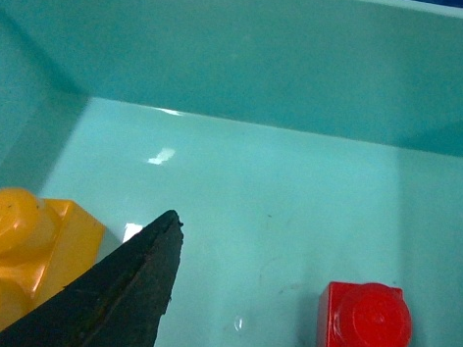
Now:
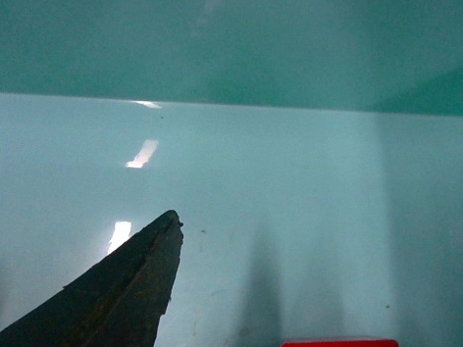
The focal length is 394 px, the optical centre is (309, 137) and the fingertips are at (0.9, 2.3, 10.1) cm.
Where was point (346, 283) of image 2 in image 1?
[367, 263]
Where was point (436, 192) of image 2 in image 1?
[437, 210]
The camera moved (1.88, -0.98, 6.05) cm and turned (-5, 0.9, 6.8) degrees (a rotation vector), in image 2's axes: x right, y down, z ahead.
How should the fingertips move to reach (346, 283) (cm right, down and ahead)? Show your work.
Same point in image 1: (367, 263)
Lens distortion: small
Corrected for the turn = (367, 263) rotated by (5, -0.9, -6.8) degrees = (372, 219)
Shift in y = 219 - 283 = -64 px
Pixels from centre = 219 - 137 = 82 px
Depth = (focal length * move down - pixels from centre * move ahead) / shift = (394 * (-0.98) - 82 * 6.05) / (-64) = (-386.12 - 496.1) / (-64) = -882.22 / (-64) = 13.8 cm
Right of the camera = (x - centre x) * depth / focal length = (346 - 309) * 13.8 / 394 = 1.3 cm
Down from the camera = (y - centre y) * depth / focal length = (283 - 137) * 13.8 / 394 = 5.1 cm
Offset = (right, down, depth) - fingertips = (1.3, 5.1, 13.8) - (0.9, 2.3, 10.1) = (0.4, 2.8, 3.7) cm
If I closed now, would that point be between the fingertips? no
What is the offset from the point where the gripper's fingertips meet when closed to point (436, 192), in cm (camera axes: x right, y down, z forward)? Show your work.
Same point in image 1: (437, 210)
Lens distortion: small
Corrected for the turn = (437, 210) rotated by (5, -0.9, -6.8) degrees = (434, 160)
Shift in y = 160 - 192 = -32 px
Pixels from centre = 160 - 137 = 23 px
Depth = (focal length * move down - pixels from centre * move ahead) / shift = (394 * (-0.98) - 23 * 6.05) / (-32) = (-386.12 - 139.15) / (-32) = -525.27 / (-32) = 16.4 cm
Right of the camera = (x - centre x) * depth / focal length = (436 - 309) * 16.4 / 394 = 5.3 cm
Down from the camera = (y - centre y) * depth / focal length = (192 - 137) * 16.4 / 394 = 2.3 cm
Offset = (right, down, depth) - fingertips = (5.3, 2.3, 16.4) - (0.9, 2.3, 10.1) = (4.4, 0.0, 6.3) cm
If I closed now, would that point be between the fingertips? no
